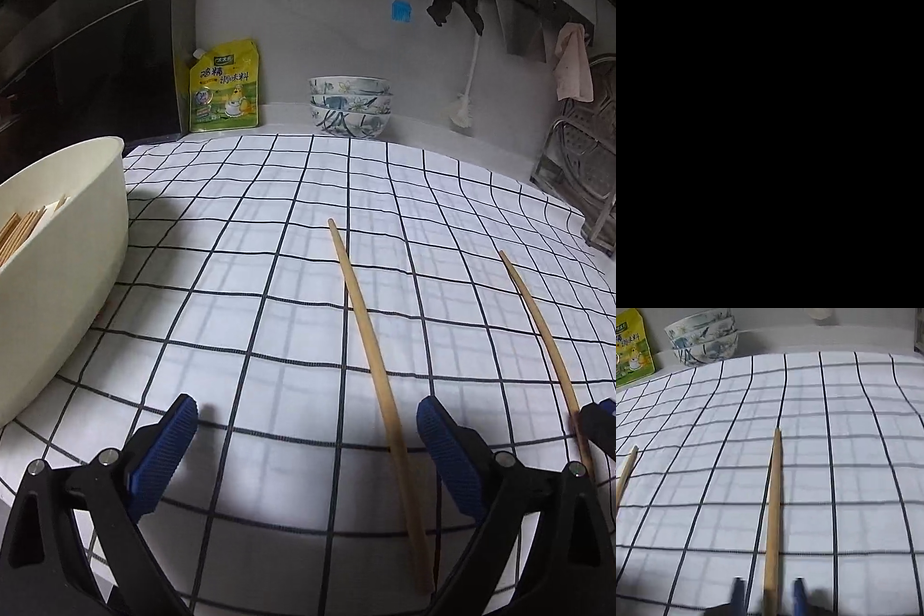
Guess how far the spot at pixel (777, 469) is from the lens.
=> About 20.4 cm
I want to know how far the spot at pixel (767, 559) is from the camera.
=> About 14.3 cm
What's the spatial distance between the spot at pixel (777, 469) and the spot at pixel (876, 442)?
=> About 8.9 cm
Measured from the camera, is the spot at pixel (772, 541) farther than the spot at pixel (845, 437)?
=> No
which is deeper the spot at pixel (876, 442) or the spot at pixel (773, 335)
=> The spot at pixel (773, 335)
